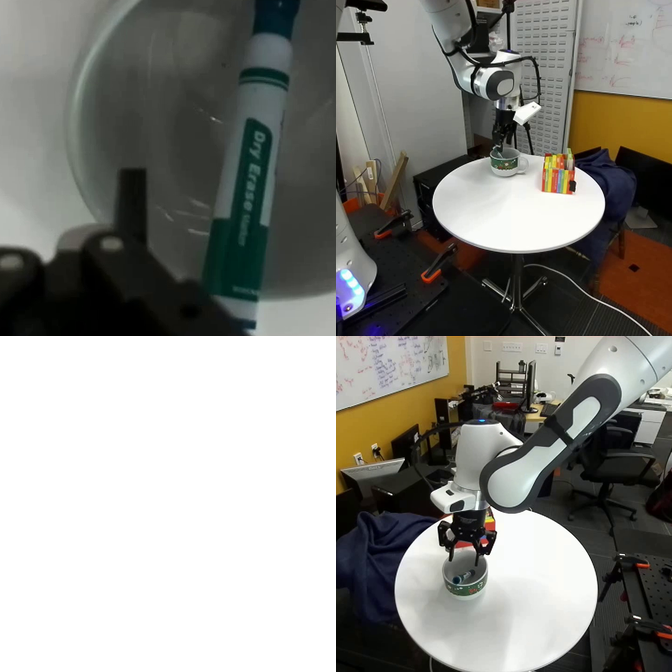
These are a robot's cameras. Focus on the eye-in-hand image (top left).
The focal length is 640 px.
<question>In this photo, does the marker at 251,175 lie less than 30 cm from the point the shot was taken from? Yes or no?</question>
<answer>Yes.</answer>
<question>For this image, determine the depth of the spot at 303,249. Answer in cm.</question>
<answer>22.9</answer>
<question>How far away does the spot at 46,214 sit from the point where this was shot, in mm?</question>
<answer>326</answer>
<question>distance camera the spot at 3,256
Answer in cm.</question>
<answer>11.4</answer>
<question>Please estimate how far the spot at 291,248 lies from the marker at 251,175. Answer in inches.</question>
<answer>1.6</answer>
